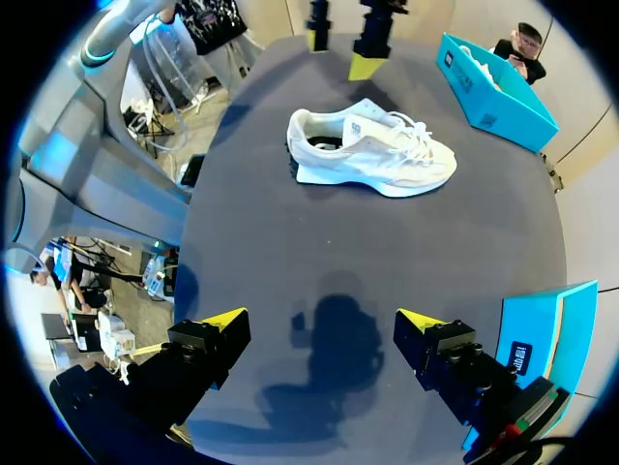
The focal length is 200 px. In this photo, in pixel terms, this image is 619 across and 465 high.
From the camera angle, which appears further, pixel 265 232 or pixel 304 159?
pixel 265 232

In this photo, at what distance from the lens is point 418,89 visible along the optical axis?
0.393 meters

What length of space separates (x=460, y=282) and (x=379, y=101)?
423 millimetres

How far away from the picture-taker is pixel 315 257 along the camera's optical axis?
318 millimetres

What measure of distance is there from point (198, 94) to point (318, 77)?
7.219 feet

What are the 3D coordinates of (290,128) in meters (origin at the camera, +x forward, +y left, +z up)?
(0.260, 0.046, 0.158)

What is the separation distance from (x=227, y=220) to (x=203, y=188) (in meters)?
0.111

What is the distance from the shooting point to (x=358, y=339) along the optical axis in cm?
28.1

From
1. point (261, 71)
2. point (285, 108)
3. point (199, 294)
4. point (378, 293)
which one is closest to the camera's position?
point (378, 293)

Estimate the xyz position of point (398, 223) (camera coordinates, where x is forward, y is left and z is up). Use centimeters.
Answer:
(31.7, -12.5, 2.5)

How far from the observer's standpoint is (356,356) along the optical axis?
27.4 cm

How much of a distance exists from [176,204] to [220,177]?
39.4cm

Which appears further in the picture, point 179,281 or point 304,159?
point 179,281

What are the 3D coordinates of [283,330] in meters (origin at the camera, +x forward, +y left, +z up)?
(0.294, 0.061, -0.146)

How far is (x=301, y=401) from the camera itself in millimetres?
261

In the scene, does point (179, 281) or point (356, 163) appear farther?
point (179, 281)

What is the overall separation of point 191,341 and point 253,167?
1.207ft

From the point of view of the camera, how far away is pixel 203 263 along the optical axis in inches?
13.17

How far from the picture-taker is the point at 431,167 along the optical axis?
0.273 meters

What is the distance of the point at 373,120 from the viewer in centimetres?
26.1

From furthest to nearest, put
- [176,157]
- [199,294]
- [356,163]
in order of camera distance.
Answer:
[176,157] > [199,294] > [356,163]

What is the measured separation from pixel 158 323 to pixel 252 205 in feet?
5.059

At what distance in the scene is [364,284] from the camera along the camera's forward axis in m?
0.300
